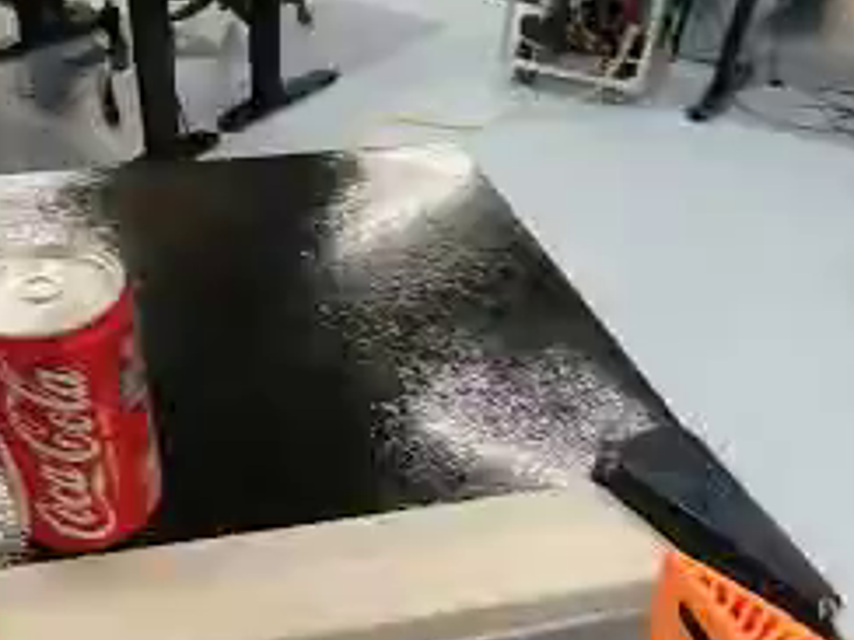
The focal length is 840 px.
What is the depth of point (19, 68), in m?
2.95
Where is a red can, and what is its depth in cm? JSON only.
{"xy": [61, 403], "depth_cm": 26.9}
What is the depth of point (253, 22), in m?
2.57
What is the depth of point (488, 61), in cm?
318.4
